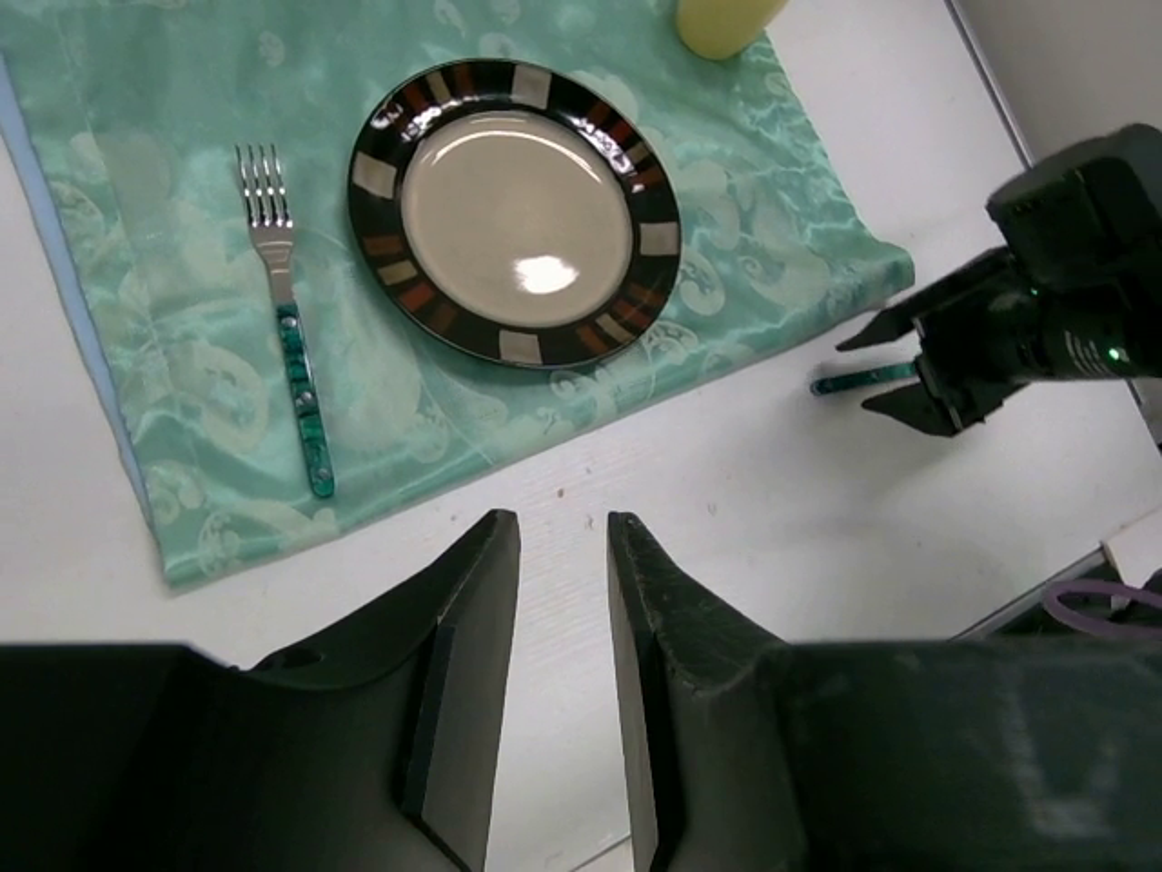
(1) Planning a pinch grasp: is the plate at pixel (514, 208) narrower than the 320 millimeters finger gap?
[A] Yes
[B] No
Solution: A
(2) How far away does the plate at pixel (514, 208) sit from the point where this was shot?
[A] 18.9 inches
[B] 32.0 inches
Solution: A
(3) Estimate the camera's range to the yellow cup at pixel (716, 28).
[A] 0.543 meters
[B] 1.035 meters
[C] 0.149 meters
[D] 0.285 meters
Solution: A
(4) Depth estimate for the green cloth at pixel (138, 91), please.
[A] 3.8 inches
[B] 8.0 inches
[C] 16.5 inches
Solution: C
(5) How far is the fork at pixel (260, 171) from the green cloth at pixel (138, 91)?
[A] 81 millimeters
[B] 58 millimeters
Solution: A
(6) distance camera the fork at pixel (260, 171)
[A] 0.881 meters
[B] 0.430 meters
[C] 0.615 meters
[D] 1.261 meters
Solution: B
